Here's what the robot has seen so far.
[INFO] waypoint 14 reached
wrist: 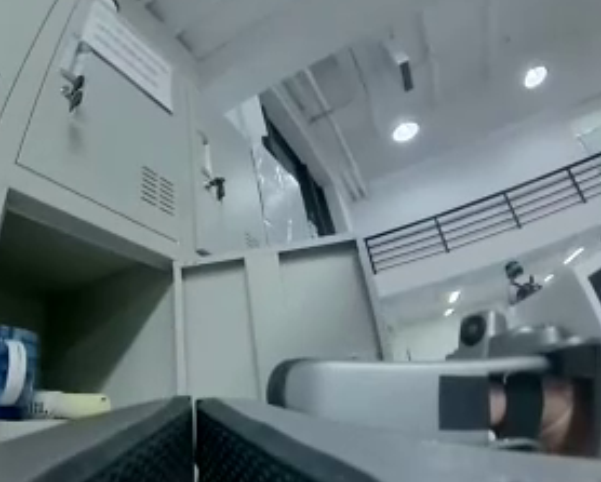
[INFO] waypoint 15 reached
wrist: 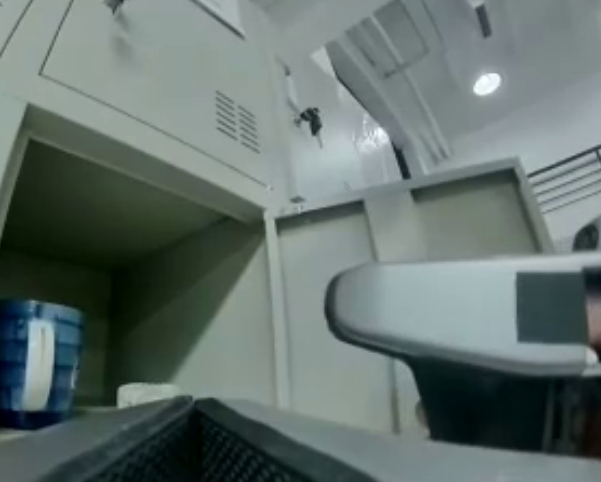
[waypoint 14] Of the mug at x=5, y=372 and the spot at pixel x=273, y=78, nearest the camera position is the mug at x=5, y=372.
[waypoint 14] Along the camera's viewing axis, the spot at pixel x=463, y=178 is 6.15 meters out.
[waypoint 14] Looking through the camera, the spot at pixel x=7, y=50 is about 0.24 meters away.
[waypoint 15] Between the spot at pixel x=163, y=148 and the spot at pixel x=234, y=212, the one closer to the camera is the spot at pixel x=163, y=148.
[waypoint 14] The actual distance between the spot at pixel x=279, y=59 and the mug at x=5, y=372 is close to 1.80 meters.
